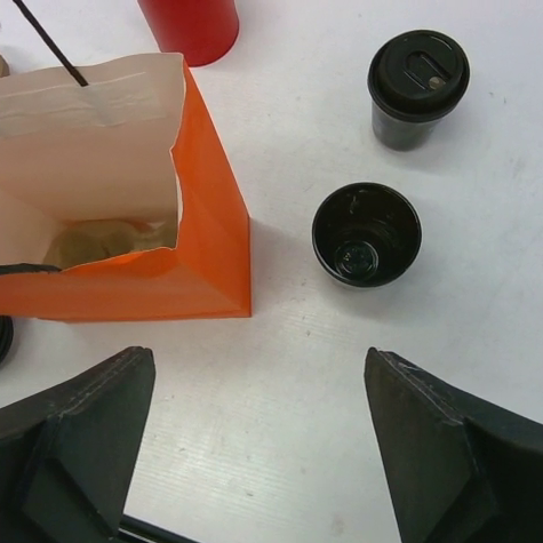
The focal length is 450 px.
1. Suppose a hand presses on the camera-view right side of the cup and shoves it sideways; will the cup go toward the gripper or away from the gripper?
toward the gripper
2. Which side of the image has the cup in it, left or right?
right
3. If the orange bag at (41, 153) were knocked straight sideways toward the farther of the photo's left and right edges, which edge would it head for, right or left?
right
